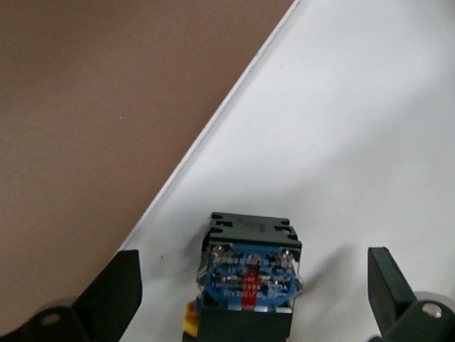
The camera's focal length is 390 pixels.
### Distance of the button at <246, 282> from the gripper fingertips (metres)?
0.03 m

